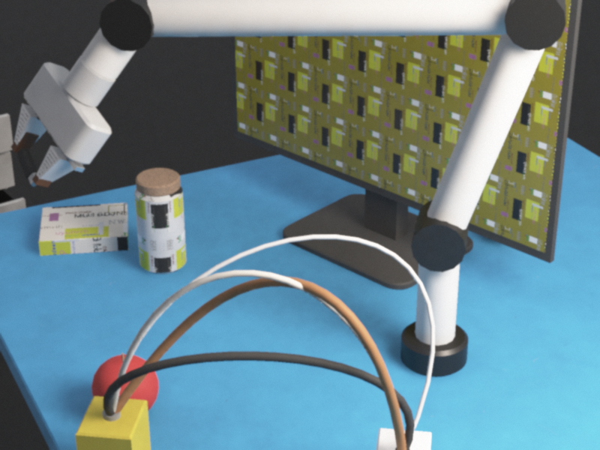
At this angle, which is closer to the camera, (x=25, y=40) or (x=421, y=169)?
(x=421, y=169)

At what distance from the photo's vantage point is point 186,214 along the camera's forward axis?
1.766 metres

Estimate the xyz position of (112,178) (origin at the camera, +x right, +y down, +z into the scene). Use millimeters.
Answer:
(-586, -147, 3930)

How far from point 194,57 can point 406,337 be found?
11.674ft

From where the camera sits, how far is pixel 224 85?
460.8cm

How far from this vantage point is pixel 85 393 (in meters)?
1.394

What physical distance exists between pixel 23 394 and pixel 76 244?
0.937 feet

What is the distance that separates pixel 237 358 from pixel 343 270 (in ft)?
1.668

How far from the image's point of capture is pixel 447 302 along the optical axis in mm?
1389

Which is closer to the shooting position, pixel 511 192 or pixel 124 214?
pixel 511 192

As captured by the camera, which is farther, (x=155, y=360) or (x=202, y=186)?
(x=202, y=186)

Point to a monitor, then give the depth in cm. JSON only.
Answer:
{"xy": [403, 136], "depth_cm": 158.6}

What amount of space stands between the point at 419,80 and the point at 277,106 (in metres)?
0.264

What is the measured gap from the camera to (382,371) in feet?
3.693

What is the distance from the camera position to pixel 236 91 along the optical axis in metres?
1.780

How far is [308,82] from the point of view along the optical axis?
5.487ft

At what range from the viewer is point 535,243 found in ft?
4.917

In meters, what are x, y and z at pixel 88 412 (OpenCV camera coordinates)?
(-0.209, 0.185, 1.238)
